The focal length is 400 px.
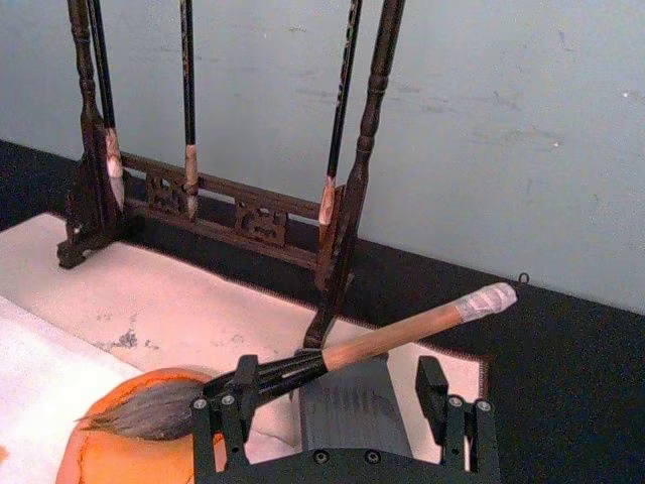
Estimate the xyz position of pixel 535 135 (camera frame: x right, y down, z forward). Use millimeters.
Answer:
(209, -104, 383)

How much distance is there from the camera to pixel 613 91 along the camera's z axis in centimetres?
34.6

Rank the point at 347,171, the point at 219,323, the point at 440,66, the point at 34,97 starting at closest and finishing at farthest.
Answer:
the point at 219,323
the point at 440,66
the point at 347,171
the point at 34,97

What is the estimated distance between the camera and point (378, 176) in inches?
18.01

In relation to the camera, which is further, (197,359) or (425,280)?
(425,280)

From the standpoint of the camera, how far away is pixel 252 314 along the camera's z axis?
352mm

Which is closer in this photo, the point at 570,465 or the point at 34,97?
the point at 570,465

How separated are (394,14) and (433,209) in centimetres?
25.3

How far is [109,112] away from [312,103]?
0.685 ft

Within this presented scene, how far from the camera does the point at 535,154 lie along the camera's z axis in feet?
1.281

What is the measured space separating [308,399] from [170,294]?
19.3cm

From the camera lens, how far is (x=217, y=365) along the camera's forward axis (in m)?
0.302

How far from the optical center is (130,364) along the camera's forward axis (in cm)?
29.6

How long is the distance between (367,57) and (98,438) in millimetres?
391

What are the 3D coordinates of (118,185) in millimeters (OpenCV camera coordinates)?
(-185, -53, 361)

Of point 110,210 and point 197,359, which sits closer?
point 197,359

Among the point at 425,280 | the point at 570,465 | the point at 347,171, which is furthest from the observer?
the point at 347,171

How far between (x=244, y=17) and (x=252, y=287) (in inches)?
11.45

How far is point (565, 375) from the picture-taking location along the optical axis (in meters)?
0.330

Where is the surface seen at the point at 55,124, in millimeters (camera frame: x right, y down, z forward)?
(-402, -179, 598)

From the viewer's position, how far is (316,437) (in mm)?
208

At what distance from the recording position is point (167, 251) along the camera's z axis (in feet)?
1.373

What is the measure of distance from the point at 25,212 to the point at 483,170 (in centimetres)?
52.4
